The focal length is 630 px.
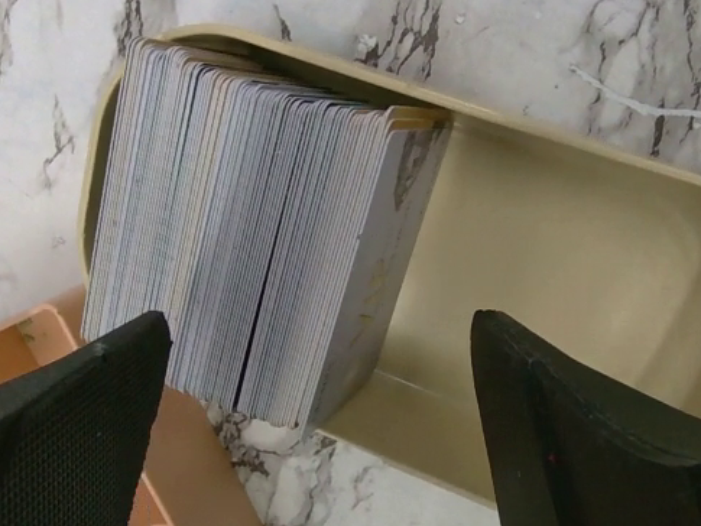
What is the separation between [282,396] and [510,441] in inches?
2.61

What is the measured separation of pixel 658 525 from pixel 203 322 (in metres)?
0.12

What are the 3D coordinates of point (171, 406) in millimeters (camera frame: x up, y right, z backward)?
(-52, -64, -226)

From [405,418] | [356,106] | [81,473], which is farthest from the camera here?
[405,418]

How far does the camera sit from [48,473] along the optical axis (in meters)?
0.09

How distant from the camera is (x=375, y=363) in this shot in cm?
21.1

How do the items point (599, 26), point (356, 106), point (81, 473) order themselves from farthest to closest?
point (599, 26) > point (356, 106) > point (81, 473)

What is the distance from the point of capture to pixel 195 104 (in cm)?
14.9

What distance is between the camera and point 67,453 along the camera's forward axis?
0.309ft

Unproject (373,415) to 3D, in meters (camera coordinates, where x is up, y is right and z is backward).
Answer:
(-0.047, 0.007, -0.194)

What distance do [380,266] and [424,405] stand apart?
0.193ft

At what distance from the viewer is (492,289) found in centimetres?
19.7

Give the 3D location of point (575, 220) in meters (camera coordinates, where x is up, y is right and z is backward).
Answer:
(0.013, 0.067, -0.185)

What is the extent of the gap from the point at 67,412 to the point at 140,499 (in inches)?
5.75

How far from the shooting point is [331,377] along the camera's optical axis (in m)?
0.17

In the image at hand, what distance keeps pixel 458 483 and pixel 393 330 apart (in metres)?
0.05

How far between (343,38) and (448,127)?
4.4 centimetres

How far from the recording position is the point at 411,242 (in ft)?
0.64

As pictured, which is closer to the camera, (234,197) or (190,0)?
(234,197)

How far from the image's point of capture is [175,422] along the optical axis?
0.739ft

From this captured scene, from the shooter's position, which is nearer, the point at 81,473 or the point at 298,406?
the point at 81,473

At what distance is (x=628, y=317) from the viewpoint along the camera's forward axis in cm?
18.9

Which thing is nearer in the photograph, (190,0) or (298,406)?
(298,406)
